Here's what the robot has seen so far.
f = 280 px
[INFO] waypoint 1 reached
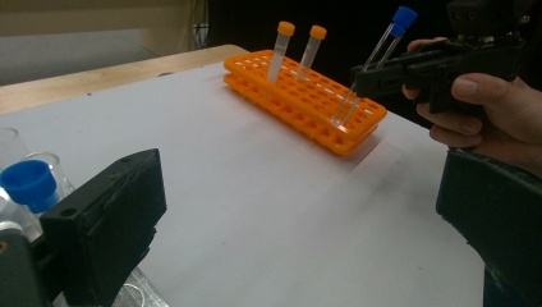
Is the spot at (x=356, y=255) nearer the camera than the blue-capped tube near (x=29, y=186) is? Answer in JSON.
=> {"value": false}
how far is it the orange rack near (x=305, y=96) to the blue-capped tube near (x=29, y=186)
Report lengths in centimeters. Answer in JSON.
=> {"value_cm": 33.7}
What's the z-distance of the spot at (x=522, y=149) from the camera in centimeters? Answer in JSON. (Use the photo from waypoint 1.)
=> {"value_cm": 26.4}
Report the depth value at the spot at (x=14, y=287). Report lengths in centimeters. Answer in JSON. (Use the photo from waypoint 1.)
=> {"value_cm": 4.6}
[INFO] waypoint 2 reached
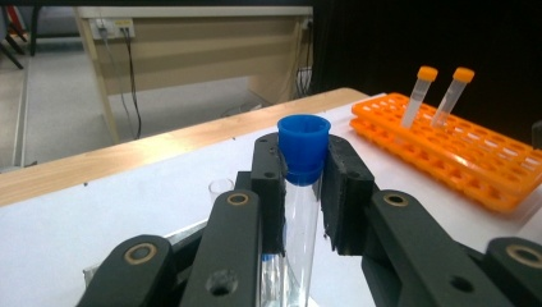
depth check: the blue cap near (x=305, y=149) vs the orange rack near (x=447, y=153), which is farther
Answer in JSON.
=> {"value": "orange rack"}
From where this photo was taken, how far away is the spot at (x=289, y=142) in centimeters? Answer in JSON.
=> {"value_cm": 9.5}
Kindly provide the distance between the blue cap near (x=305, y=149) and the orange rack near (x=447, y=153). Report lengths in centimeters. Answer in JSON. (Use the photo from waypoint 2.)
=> {"value_cm": 32.1}
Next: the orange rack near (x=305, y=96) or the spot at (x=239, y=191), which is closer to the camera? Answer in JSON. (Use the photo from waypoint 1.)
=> {"value": "spot at (x=239, y=191)"}
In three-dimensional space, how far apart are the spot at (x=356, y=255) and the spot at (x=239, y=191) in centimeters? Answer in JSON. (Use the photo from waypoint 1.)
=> {"value_cm": 13.1}
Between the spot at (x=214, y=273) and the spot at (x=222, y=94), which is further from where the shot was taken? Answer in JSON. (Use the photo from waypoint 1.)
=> {"value": "spot at (x=222, y=94)"}
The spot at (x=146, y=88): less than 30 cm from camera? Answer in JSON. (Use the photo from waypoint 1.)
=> {"value": false}
